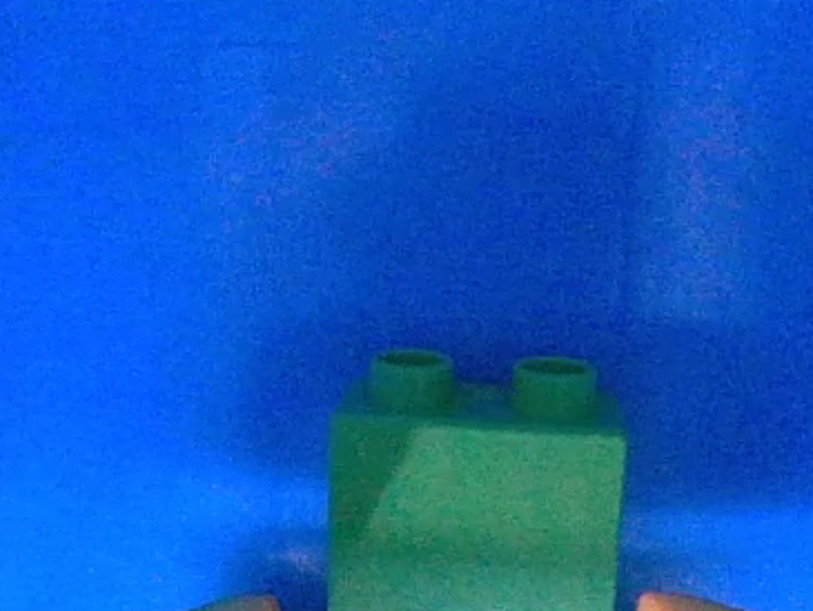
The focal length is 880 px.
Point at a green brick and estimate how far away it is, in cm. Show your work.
Pixel: (477, 493)
Endpoints: (331, 538), (615, 559)
Span in the image = √((615 − 331)² + (559 − 538)²) = 285 px
Real span ≈ 2.9 cm
Depth = focal length × real span / span in the image = 880 × 2.9 / 285 = 9.0 cm
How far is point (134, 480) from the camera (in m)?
0.11
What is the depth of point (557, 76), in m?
0.09
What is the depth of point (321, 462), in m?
0.10
